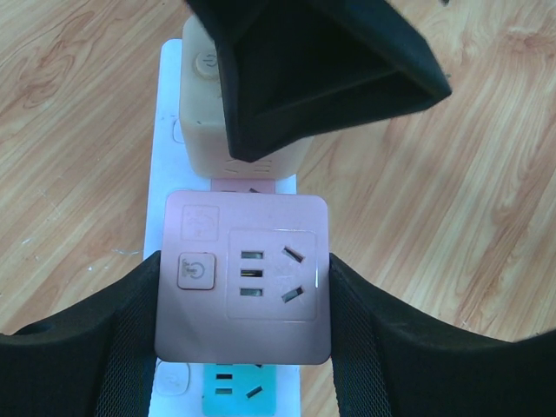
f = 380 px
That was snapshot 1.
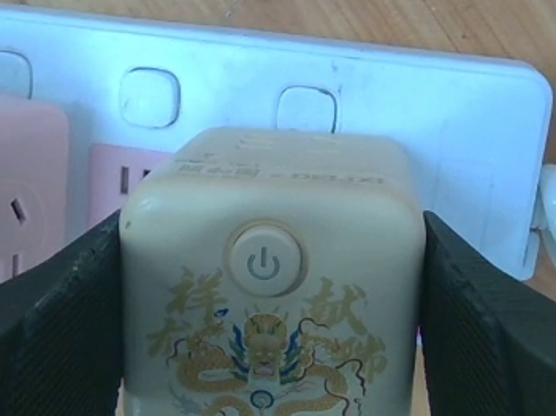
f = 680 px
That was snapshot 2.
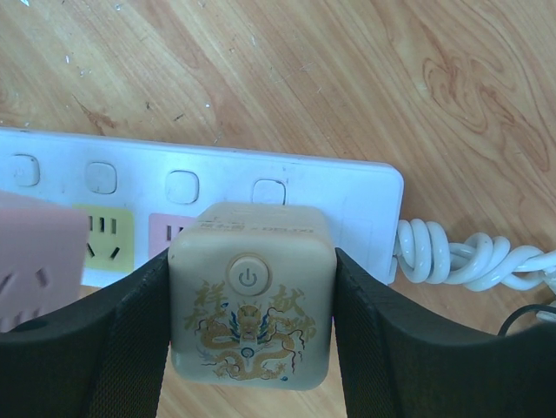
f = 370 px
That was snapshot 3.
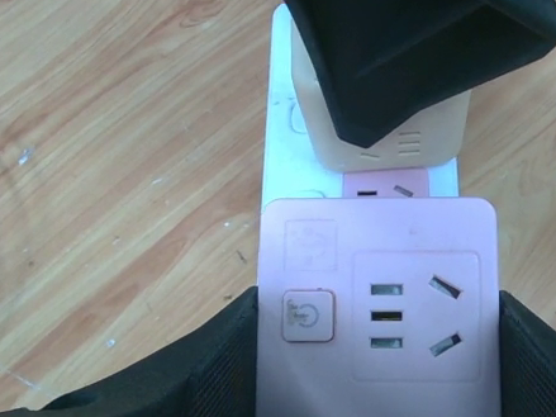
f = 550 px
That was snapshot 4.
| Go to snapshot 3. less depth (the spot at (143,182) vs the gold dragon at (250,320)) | The gold dragon at (250,320) |
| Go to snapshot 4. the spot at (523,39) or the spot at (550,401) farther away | The spot at (523,39) |
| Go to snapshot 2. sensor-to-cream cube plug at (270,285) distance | 0.124 m |
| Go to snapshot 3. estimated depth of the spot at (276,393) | 0.234 m |
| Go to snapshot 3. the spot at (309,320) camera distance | 0.122 m |
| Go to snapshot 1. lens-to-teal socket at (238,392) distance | 0.163 m |
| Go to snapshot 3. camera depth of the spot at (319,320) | 0.123 m |
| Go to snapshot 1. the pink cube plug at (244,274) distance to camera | 0.126 m |
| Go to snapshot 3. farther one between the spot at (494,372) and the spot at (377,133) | The spot at (377,133) |
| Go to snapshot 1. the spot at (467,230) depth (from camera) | 0.244 m |
